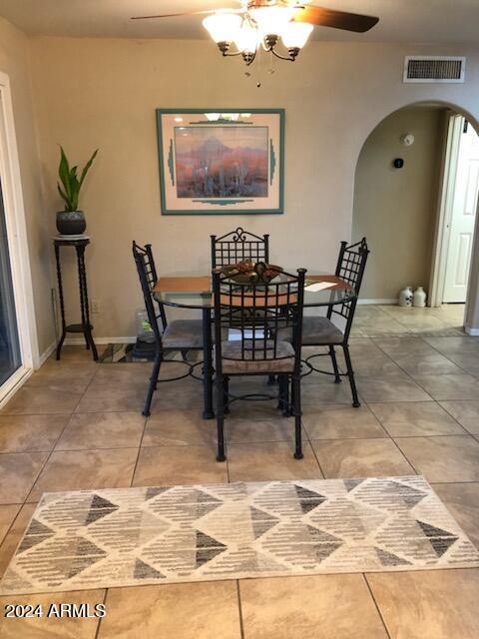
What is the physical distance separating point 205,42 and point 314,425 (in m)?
2.98

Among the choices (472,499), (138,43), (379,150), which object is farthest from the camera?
(379,150)

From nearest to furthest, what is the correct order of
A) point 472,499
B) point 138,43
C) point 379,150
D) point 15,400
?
point 472,499, point 15,400, point 138,43, point 379,150

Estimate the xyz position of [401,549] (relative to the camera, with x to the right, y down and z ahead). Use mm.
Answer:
(617, 876, 1919)

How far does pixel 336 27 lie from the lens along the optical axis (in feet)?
8.24

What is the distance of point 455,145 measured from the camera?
17.2ft

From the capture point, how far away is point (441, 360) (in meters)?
3.94

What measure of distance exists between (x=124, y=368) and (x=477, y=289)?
314cm

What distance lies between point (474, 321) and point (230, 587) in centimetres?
365

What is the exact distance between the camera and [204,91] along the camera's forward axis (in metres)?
3.96

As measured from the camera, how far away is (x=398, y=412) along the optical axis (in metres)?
3.05

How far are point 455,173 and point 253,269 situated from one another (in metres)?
3.53

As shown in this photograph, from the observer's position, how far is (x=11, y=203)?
3.46m

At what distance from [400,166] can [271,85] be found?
82.2 inches

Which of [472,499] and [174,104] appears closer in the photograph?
[472,499]

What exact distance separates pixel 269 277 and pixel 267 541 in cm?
135

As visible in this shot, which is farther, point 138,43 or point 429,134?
point 429,134

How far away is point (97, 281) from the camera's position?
4.27m

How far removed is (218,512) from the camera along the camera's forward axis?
2.13m

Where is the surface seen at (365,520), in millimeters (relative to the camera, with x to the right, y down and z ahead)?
(519, 827, 2074)

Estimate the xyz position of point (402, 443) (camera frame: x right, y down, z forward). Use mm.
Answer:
(870, 663, 2689)

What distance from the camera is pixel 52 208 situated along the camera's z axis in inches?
161
